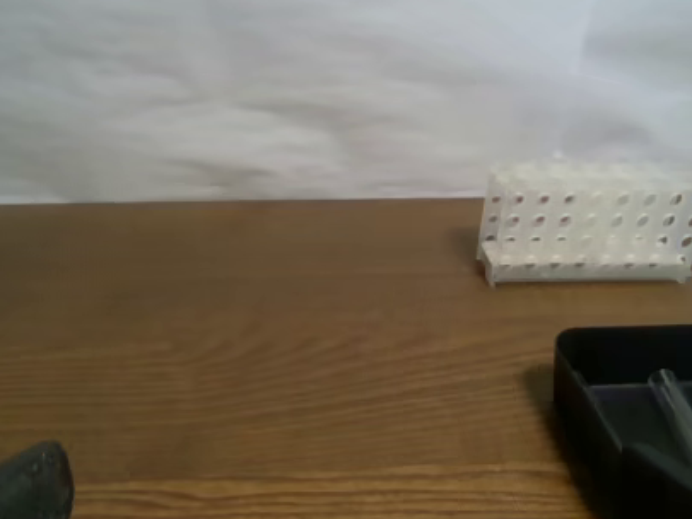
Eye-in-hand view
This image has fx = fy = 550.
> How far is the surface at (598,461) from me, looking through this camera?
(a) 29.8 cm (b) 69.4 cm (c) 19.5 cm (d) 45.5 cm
a
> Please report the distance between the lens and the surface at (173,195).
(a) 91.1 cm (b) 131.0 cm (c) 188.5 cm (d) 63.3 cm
d
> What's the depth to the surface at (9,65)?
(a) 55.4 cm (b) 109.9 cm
a
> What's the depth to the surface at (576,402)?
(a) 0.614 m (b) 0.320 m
b
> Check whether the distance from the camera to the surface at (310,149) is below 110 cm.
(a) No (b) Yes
b
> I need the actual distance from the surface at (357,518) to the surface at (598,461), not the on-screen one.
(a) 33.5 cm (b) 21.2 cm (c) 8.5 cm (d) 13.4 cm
d
